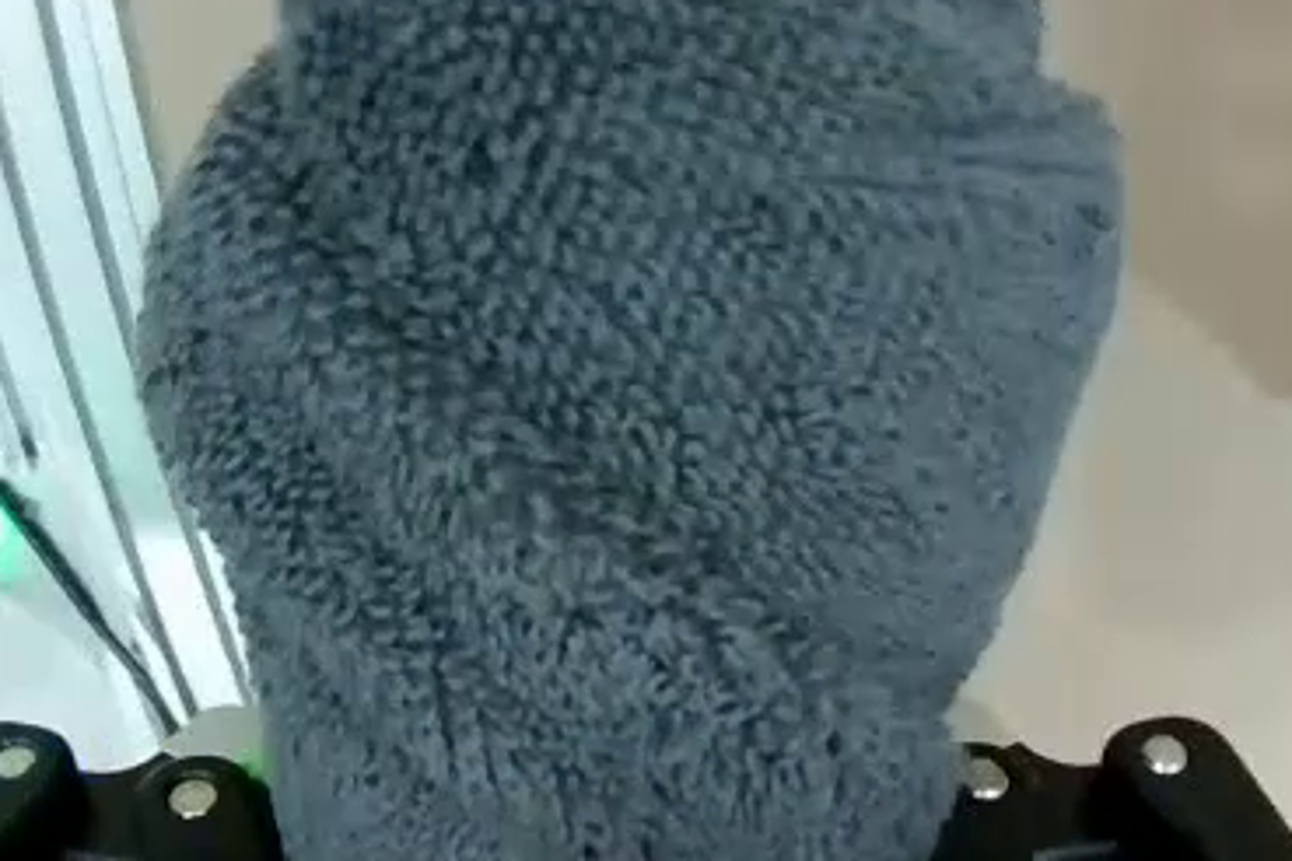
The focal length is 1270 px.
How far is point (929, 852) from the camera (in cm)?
9.6
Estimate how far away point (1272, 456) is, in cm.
33.4
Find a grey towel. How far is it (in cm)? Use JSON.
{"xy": [631, 502], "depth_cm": 8.3}
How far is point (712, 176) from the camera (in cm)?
8.1
